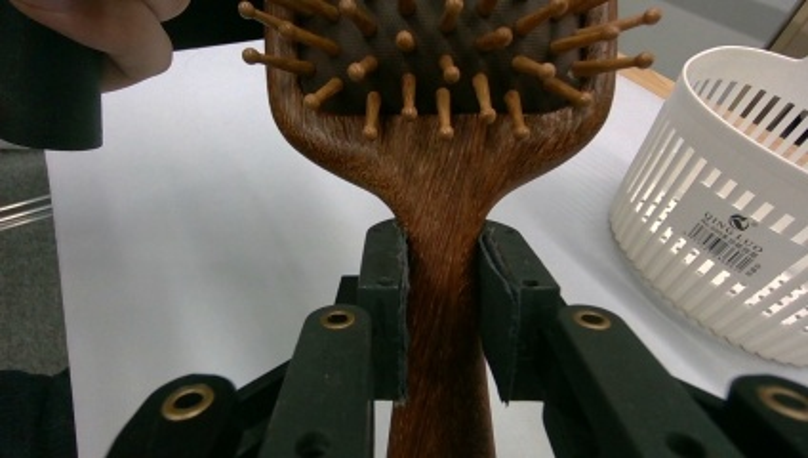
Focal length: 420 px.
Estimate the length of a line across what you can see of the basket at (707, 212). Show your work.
Physical span ≈ 15.6 cm
Opposite edges: (708, 50), (708, 329)
Apparent span = 329 - 50 = 279 px
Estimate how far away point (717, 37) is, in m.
1.19
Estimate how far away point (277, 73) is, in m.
0.08
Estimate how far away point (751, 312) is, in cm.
19.9
